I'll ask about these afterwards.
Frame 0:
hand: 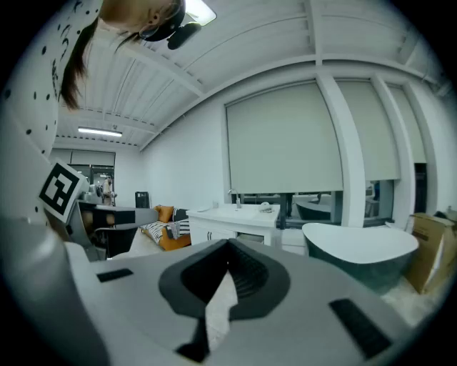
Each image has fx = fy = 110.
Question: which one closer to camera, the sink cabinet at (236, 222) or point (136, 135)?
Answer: sink cabinet at (236, 222)

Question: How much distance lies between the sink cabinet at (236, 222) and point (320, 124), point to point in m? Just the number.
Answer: 1.55

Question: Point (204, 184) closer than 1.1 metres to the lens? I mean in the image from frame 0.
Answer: no

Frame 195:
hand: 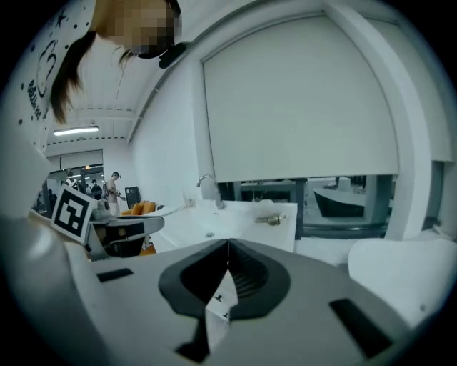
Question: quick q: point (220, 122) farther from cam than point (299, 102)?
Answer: yes

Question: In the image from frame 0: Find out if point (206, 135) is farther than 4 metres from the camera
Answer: no

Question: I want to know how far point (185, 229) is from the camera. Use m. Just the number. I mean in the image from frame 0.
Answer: 1.47

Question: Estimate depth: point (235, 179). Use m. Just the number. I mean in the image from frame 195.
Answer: 0.95

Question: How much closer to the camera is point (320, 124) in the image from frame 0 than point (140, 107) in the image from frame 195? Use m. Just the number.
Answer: 0.53

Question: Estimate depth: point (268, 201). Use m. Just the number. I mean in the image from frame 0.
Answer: 1.92

